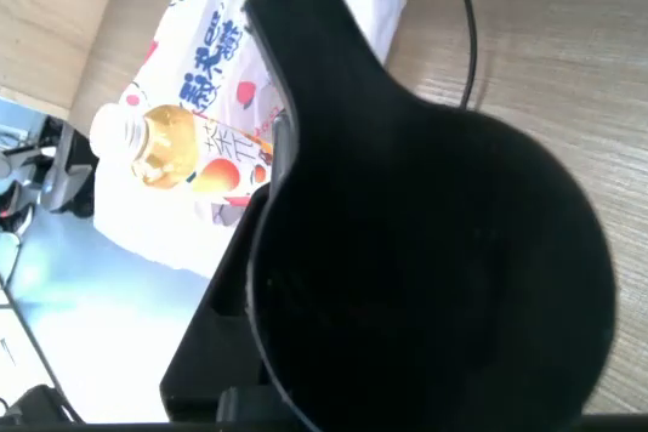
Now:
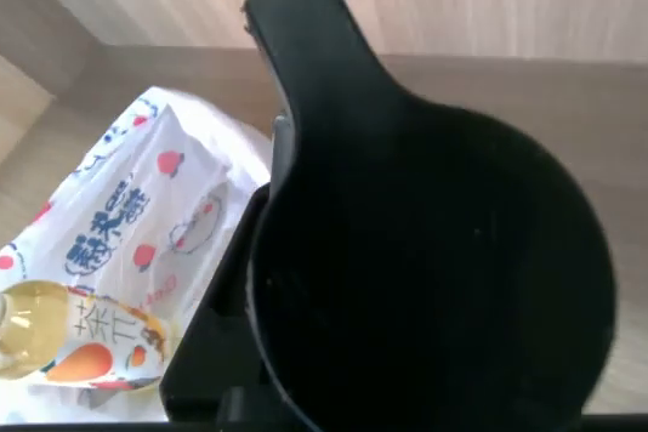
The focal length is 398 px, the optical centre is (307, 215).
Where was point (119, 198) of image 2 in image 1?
[215, 31]
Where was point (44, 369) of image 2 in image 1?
[188, 179]
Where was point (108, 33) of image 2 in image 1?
out of view
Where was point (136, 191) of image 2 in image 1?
[229, 23]
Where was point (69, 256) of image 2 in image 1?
[182, 95]
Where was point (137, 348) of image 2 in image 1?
[258, 167]
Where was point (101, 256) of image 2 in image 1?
[208, 95]
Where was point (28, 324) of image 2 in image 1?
[168, 144]
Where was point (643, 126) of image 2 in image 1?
out of view
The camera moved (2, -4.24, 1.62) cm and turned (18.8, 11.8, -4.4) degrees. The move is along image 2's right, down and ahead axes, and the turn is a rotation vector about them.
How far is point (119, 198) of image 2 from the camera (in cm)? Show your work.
Same point in image 1: (215, 31)
Lens distortion: small
Corrected for the turn = (215, 31) rotated by (-18.8, -11.8, 4.4) degrees = (145, 157)
Parallax in y = 157 - 198 = -41 px
Pixels from centre = 157 - 215 = -58 px
Depth = (focal length × move down - pixels from centre × move ahead) / parallax = (398 × (-4.24) - (-58) × 1.62) / (-41) = (-1687.52 - (-93.96)) / (-41) = -1593.56 / (-41) = 38.9 cm
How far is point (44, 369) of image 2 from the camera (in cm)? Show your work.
Same point in image 1: (188, 179)
Lens distortion: small
Corrected for the turn = (188, 179) rotated by (-18.8, -11.8, 4.4) degrees = (85, 301)
Parallax in y = 301 - 369 = -68 px
Pixels from centre = 301 - 215 = 86 px
Depth = (focal length × move down - pixels from centre × move ahead) / parallax = (398 × (-4.24) - 86 × 1.62) / (-68) = (-1687.52 - 139.32) / (-68) = -1826.84 / (-68) = 26.9 cm
